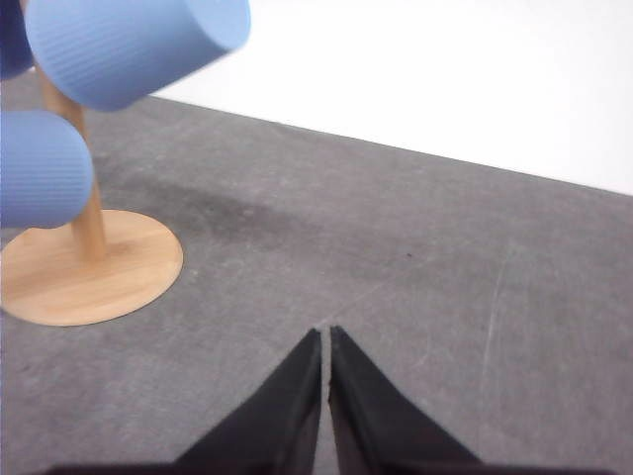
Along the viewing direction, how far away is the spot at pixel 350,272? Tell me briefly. Its depth is about 44.4 centimeters.
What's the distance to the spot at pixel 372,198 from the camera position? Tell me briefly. 57.3 centimeters from the camera.
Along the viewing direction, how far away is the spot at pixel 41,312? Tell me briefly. The spot at pixel 41,312 sits about 34.3 centimeters away.
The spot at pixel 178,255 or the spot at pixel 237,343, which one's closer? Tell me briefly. The nearer one is the spot at pixel 237,343.
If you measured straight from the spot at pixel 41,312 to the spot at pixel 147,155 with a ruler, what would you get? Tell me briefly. It's about 29.4 centimeters.
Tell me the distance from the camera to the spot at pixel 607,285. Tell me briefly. Somewhere near 48.3 centimeters.
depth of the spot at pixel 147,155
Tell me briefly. The spot at pixel 147,155 sits about 58.7 centimeters away.
